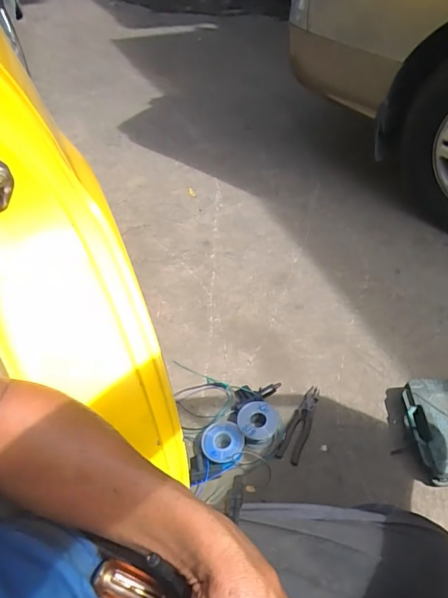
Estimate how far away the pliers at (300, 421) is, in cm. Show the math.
Edges: (311, 387), (282, 458)
Real size across the line of sight ≈ 19.6 cm
Size in pixels = √((311 − 282)² + (458 − 387)²) = 77 px
Focal length ≈ 430 px
Distance from the camera = focal length × real size / size in pixels = 430 × 19.6 / 77 = 109.5 cm
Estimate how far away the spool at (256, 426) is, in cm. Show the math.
Edges: (236, 423), (282, 423)
Real size across the line of sight ≈ 11.5 cm
Size in pixels = 282 − 236 = 46 px
Distance from the camera = focal length × real size / size in pixels = 430 × 11.5 / 46 = 107.5 cm
